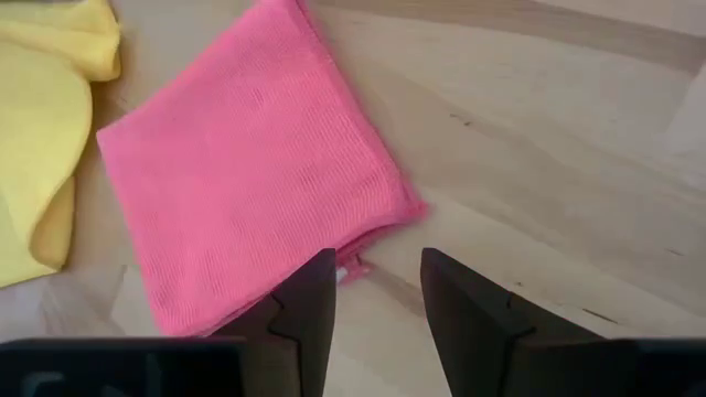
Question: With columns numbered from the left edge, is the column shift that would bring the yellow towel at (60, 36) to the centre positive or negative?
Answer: Positive.

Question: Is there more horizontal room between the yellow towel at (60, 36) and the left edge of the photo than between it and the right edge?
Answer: No.

